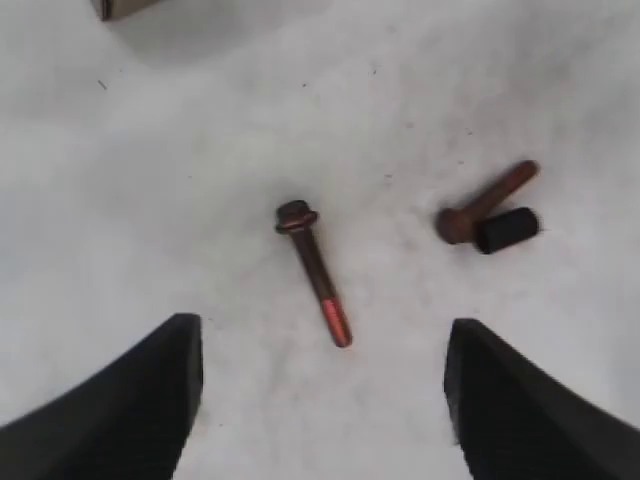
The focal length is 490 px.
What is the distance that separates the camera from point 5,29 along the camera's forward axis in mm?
184

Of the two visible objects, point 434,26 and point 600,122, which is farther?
point 600,122

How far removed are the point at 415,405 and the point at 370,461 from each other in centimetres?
3.7

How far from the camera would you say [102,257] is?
204mm

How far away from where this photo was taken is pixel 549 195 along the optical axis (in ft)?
0.951

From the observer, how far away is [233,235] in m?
0.223

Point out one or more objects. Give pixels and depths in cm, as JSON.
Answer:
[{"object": "loose copper bolt", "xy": [314, 271], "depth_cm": 22.9}, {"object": "black sleeve", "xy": [505, 229], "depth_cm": 25.7}]

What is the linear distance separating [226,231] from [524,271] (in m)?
0.174

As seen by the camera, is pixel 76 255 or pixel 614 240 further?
pixel 614 240

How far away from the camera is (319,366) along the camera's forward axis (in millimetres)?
243

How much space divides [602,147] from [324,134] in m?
0.183

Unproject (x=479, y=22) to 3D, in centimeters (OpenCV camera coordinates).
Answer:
(8.5, -10.5, 26.5)

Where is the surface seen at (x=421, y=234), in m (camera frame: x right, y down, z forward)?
(0.053, 0.008, 0.260)

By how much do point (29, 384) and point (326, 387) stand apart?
0.423 feet

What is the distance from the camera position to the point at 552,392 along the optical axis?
0.276ft

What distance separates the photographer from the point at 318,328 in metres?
0.241

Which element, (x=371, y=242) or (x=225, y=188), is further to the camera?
(x=371, y=242)

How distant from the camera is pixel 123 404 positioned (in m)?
0.079
